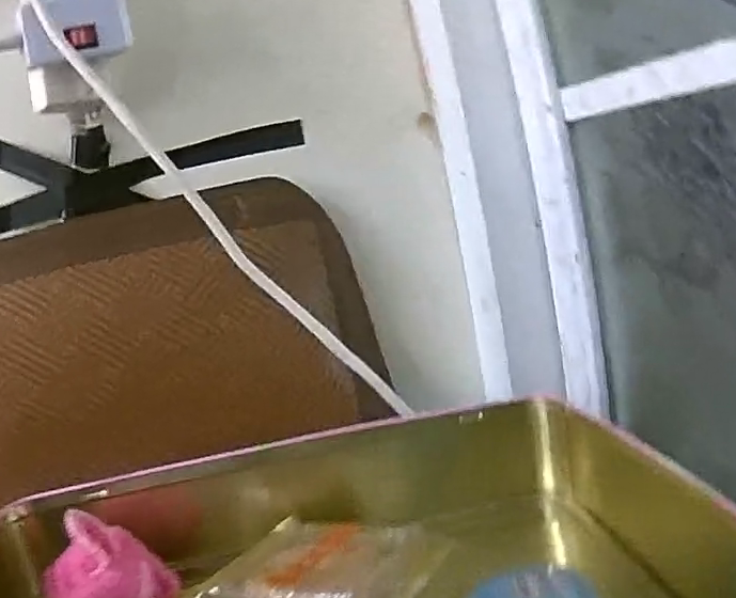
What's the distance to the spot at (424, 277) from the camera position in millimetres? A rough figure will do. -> 583
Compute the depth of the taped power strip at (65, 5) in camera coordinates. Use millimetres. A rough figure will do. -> 429
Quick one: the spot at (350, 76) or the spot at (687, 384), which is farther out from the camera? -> spot at (350, 76)
